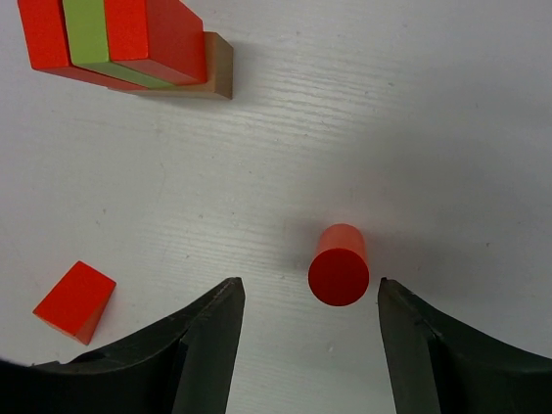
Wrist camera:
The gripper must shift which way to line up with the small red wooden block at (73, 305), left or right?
left
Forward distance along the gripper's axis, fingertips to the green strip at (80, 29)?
3.9 centimeters
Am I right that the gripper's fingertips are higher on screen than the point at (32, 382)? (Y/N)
Y
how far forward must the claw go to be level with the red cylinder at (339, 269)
0.5 centimeters
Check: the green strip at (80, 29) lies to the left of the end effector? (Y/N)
Y
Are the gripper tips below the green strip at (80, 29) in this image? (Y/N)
Y
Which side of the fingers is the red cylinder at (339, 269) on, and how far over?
right: 1.2 centimeters
